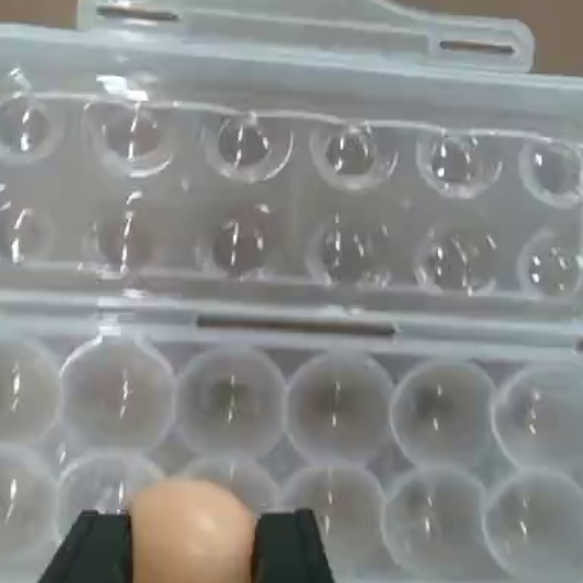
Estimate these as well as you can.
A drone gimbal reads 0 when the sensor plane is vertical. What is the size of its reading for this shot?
80 deg.

